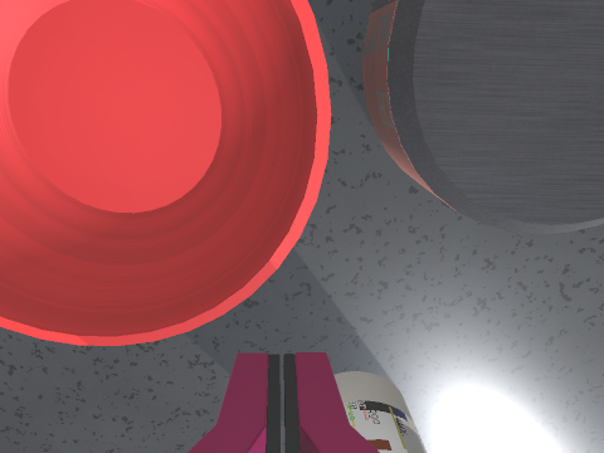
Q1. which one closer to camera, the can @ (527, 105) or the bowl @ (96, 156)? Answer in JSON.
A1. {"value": "can"}

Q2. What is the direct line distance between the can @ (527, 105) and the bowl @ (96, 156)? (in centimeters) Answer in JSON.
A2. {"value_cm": 11.2}

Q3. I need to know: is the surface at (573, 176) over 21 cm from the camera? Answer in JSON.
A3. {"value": false}

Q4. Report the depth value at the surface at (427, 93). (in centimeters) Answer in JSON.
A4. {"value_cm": 9.0}

